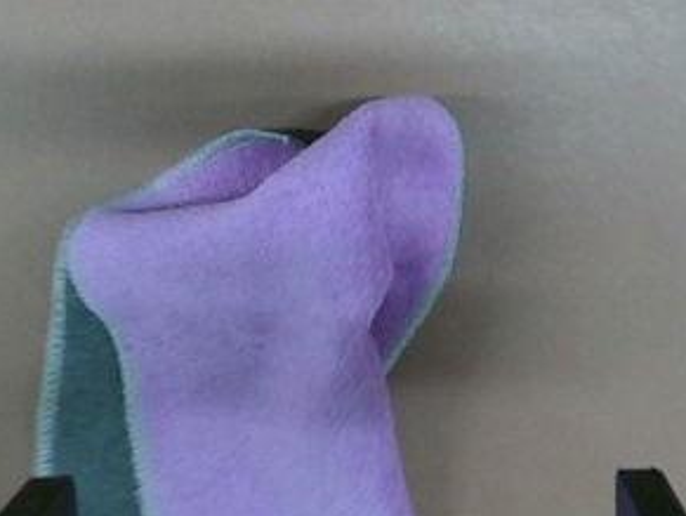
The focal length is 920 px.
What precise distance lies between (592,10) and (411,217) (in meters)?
0.09

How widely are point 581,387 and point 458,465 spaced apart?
5.0 cm

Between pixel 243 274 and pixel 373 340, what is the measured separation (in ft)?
0.17

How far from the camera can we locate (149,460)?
0.33 metres

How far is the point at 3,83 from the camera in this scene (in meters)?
0.31

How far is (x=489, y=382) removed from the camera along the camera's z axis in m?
0.31

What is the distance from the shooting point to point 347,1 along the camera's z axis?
0.953ft

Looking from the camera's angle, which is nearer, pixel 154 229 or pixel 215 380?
pixel 154 229

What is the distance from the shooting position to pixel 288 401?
308 mm

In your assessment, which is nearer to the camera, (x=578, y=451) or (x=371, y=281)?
(x=371, y=281)

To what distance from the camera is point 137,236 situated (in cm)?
29.1

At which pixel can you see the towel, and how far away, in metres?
(276,364), 0.301 metres

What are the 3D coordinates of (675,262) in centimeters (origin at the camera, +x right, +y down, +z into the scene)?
(11.0, 0.2, 29.8)

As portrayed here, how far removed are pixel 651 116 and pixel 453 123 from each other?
65 millimetres

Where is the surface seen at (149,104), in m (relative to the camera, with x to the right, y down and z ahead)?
(-0.064, -0.051, 0.305)

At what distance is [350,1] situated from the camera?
290 millimetres

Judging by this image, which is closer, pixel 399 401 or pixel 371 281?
pixel 371 281

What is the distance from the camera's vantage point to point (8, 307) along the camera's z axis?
1.071 ft
